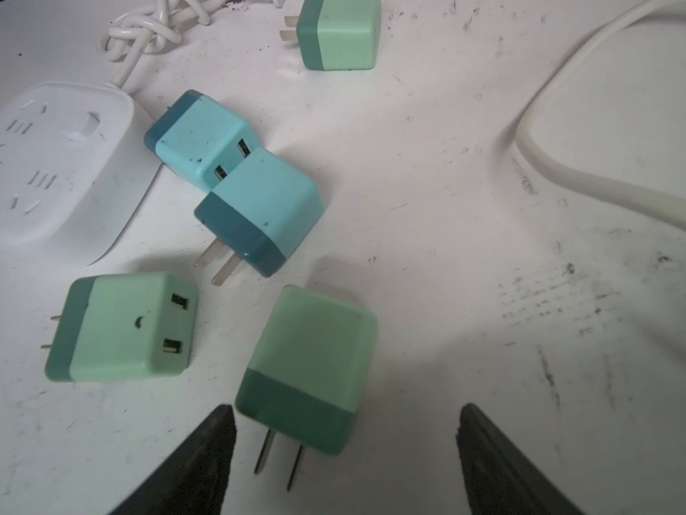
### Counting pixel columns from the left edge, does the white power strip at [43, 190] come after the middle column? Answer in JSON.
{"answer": "no"}

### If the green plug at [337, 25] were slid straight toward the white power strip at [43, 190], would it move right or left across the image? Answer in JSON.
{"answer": "left"}

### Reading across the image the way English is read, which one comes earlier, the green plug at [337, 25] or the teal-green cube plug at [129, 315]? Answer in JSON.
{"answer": "the teal-green cube plug"}

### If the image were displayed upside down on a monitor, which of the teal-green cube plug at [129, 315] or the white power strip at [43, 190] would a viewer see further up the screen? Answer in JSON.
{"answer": "the teal-green cube plug"}

